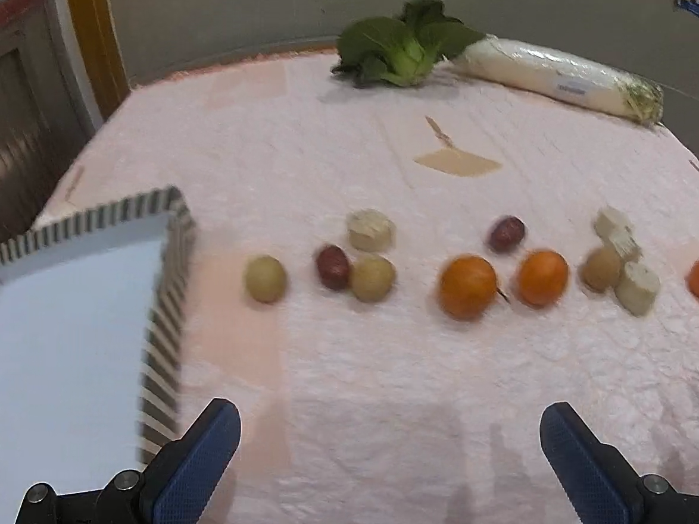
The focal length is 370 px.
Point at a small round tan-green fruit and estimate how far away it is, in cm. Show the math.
Position in the image: (266, 279)
Edges: (265, 255), (265, 303)
Size in the image = 303 − 255 = 48 px
Real size ≈ 2.6 cm
Distance from the camera = focal length × real size / size in the image = 370 × 2.6 / 48 = 20.0 cm
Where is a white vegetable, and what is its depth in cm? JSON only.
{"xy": [560, 75], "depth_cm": 35.7}
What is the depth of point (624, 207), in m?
0.272
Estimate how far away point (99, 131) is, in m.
0.337
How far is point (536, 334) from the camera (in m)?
0.194
